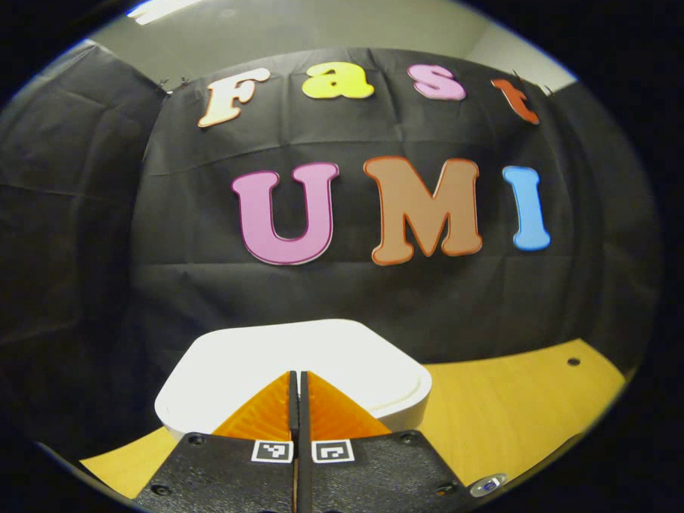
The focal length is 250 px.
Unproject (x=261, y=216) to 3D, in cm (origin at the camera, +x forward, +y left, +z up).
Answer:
(61.9, 21.6, 12.7)

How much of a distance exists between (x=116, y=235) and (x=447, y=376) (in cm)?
109.7

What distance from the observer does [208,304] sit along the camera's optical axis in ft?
2.144

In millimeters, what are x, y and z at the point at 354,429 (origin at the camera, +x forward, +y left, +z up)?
(80, -10, -87)

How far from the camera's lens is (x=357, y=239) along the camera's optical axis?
0.602m

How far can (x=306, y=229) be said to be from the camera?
612 millimetres

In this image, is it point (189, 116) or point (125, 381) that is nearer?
point (125, 381)

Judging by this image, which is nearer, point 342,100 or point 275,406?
point 275,406

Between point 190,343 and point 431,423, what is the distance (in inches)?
30.17

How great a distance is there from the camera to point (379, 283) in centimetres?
61.1

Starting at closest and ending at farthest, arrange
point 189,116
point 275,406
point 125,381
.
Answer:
point 275,406 → point 125,381 → point 189,116

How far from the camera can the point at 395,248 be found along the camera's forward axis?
0.594 meters

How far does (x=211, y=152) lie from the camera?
0.617 metres

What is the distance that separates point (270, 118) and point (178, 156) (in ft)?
1.181

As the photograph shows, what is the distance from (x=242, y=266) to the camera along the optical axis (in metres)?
0.638

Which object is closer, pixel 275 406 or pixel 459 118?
pixel 275 406

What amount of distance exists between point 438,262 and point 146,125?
1.192 m

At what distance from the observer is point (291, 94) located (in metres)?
0.598

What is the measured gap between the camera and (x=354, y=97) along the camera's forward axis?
58.8 centimetres

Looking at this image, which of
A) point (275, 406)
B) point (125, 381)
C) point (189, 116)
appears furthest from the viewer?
point (189, 116)

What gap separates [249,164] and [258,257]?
31.3 cm

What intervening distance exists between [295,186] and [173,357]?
0.806 meters

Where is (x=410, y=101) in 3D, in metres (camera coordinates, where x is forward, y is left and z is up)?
(0.574, -0.240, 0.541)
